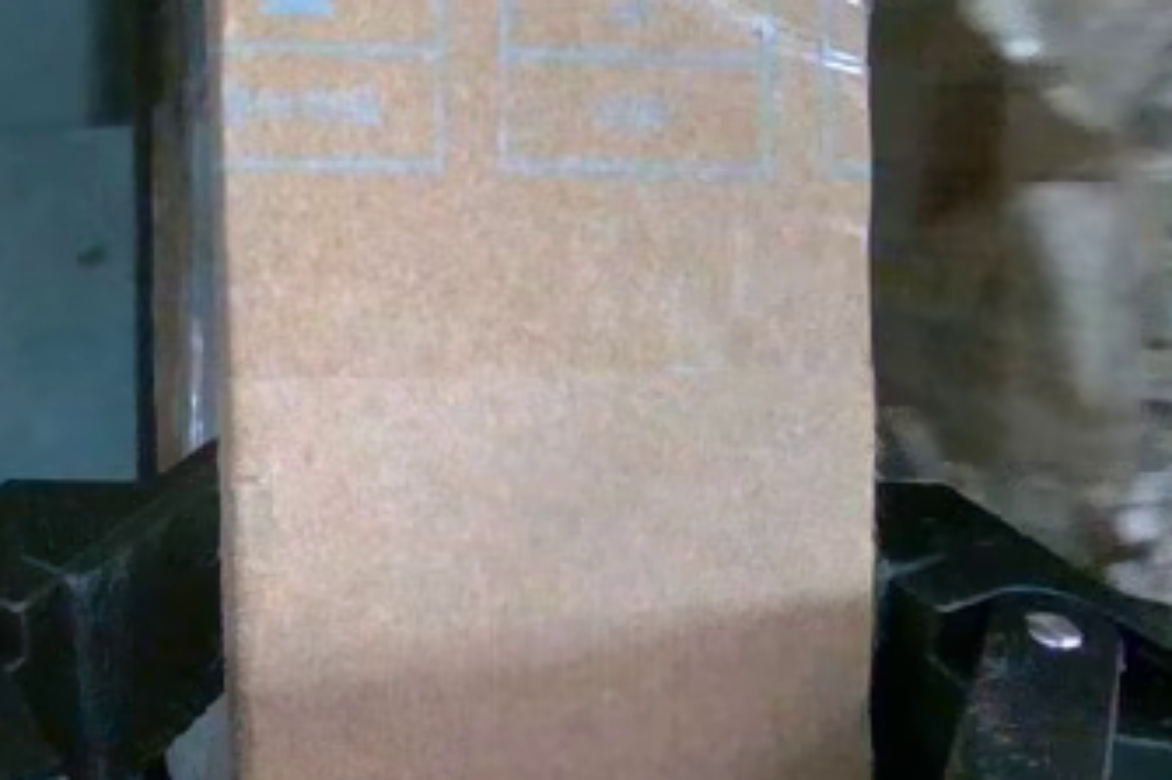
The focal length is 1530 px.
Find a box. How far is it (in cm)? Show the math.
Pixel: (526, 320)
Opposite edges: (222, 299), (865, 299)
Span in the image = 865 - 222 = 643 px
Actual span ~ 5.2 cm
Distance from the camera = focal length * actual span / span in the image = 1530 * 5.2 / 643 = 12.4 cm
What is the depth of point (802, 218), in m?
0.122
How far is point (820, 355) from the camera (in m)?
0.123
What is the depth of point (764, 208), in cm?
12.1
